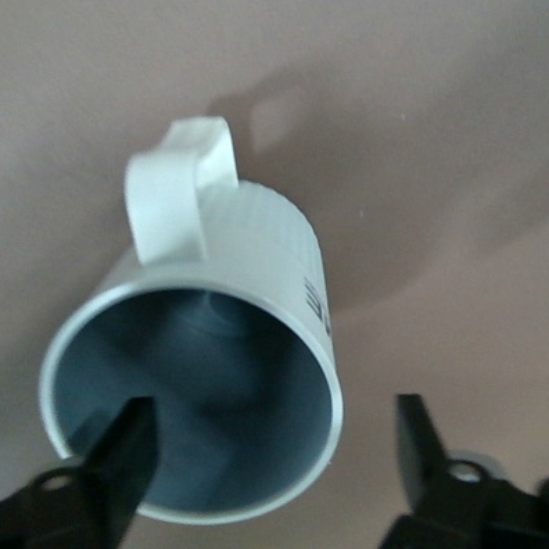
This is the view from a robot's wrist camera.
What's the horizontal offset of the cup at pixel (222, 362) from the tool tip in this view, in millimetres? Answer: 23 millimetres to the left
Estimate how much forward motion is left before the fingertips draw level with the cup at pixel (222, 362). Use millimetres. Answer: approx. 39 millimetres
